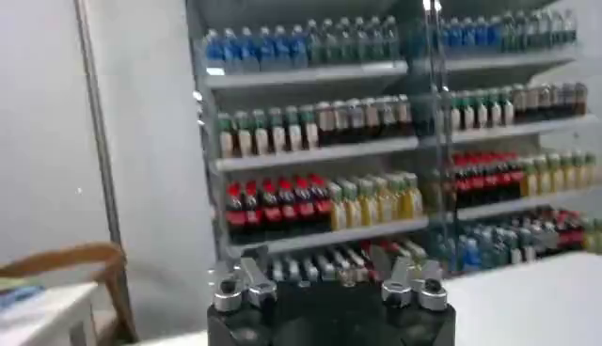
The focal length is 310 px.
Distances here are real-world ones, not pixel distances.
The distance of the spot at pixel column 499, row 214 from the spot at pixel column 133, row 117 is about 2.10 m.
Between the spot at pixel column 208, row 73 and the spot at pixel column 476, row 230, the one more in the foreground is the spot at pixel column 208, row 73.
Measured from the camera, the spot at pixel column 499, row 214 is 1.70 m away.
A straight line from the spot at pixel column 291, row 210 to the spot at pixel column 208, row 73 would be 0.65 m long.
